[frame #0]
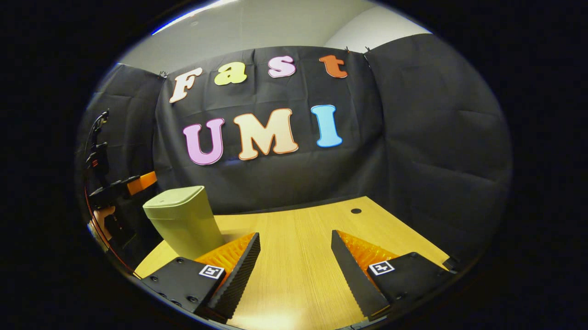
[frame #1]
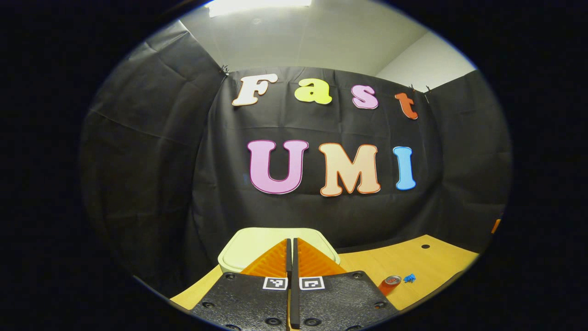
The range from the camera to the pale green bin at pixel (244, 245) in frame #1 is 238 millimeters.
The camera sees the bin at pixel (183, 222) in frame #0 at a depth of 317 millimeters.
